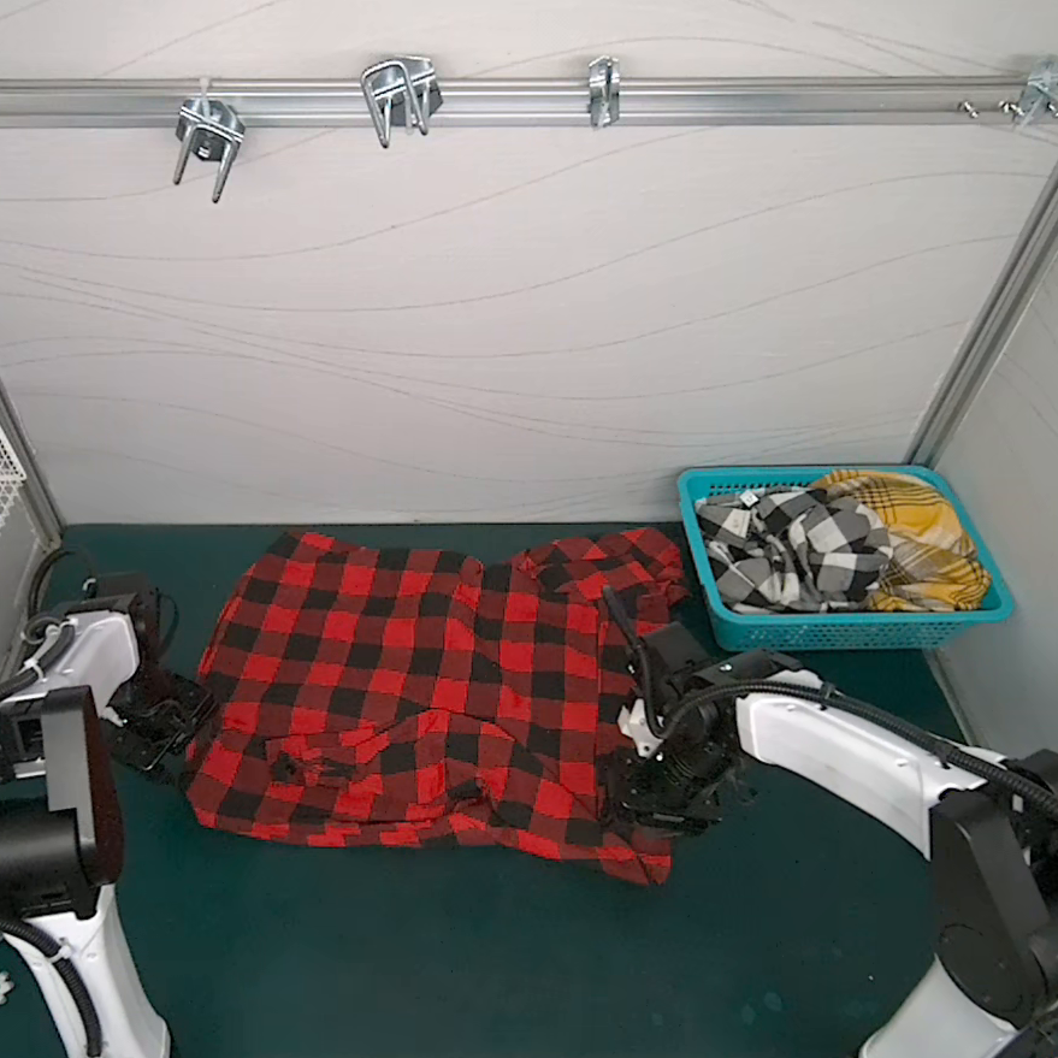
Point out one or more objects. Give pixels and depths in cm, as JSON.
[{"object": "teal plastic basket", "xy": [755, 630], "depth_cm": 105.6}, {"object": "black white plaid shirt", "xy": [768, 549], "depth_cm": 112.6}]
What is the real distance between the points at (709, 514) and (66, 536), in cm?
89.1
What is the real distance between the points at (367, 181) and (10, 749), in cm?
65.9
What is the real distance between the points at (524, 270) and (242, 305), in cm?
32.7
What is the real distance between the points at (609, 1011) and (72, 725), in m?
0.573
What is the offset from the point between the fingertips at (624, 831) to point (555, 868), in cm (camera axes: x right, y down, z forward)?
-6.8, 4.3, 1.8
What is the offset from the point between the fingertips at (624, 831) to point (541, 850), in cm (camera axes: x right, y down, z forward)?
-8.1, 3.0, 3.6
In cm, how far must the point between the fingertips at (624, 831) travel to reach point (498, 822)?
12.8
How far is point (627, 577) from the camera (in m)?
1.164
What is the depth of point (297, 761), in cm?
96.6
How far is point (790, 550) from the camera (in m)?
1.108
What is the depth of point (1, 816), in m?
0.537
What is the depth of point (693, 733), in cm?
69.4
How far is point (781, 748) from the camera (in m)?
0.631
